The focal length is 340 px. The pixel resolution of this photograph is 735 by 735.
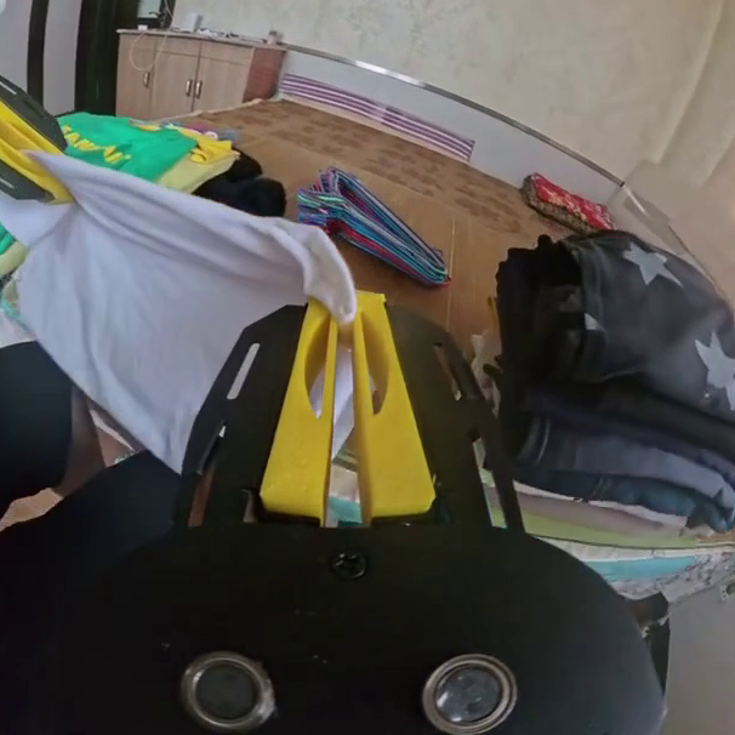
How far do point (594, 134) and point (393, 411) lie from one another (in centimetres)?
255.5

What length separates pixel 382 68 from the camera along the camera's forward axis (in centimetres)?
159.6

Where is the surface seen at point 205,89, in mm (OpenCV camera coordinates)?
(-1018, -1695, 1496)

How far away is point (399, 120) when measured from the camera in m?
1.80

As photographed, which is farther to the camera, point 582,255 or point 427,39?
point 427,39

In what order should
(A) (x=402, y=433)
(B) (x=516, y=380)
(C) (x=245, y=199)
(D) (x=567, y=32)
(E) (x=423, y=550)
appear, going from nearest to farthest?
1. (E) (x=423, y=550)
2. (A) (x=402, y=433)
3. (B) (x=516, y=380)
4. (C) (x=245, y=199)
5. (D) (x=567, y=32)

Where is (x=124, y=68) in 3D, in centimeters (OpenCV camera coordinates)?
(-175.4, -203.8, 138.9)

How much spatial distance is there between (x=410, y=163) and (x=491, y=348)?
138.9 cm

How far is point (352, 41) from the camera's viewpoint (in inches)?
58.87

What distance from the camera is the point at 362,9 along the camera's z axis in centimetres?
132.8

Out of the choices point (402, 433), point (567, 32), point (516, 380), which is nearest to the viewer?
point (402, 433)

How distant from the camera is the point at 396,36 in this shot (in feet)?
4.71

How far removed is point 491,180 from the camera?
1.83 meters

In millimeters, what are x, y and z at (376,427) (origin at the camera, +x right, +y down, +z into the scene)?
(2, 14, 78)

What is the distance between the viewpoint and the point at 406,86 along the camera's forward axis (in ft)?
5.43

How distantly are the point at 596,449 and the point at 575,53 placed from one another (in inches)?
94.14

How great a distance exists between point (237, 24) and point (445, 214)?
7.201ft

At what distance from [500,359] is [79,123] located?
125.6 cm

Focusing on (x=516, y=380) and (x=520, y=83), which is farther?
(x=520, y=83)

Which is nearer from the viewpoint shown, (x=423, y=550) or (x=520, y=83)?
(x=423, y=550)

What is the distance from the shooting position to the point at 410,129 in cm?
182.1

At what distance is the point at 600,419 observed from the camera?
256 mm

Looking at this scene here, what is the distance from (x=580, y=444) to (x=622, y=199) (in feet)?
7.65
